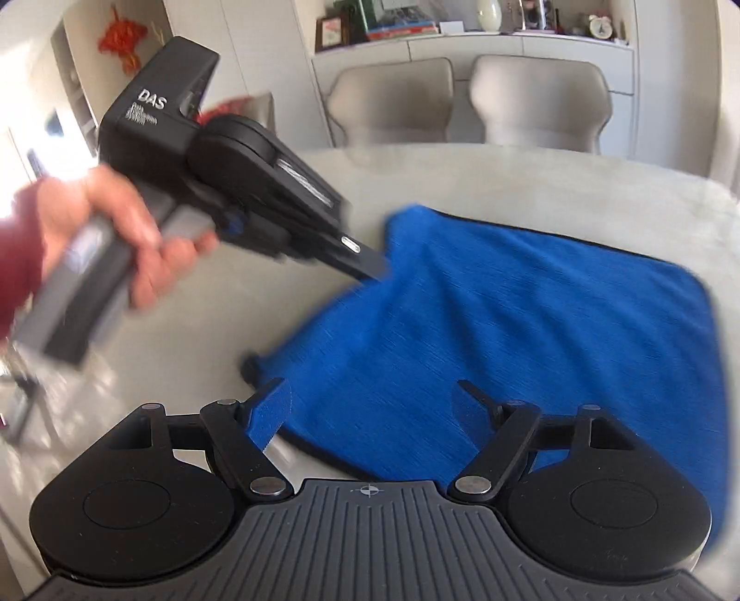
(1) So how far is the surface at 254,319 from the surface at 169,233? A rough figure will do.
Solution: ~165 millimetres
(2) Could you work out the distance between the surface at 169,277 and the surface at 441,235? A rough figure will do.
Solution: ~266 millimetres
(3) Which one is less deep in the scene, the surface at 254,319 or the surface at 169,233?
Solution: the surface at 169,233
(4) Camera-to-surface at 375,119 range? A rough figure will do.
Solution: ~1095 millimetres
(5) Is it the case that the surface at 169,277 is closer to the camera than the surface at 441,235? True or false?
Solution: true
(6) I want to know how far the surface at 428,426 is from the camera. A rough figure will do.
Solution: ~204 millimetres
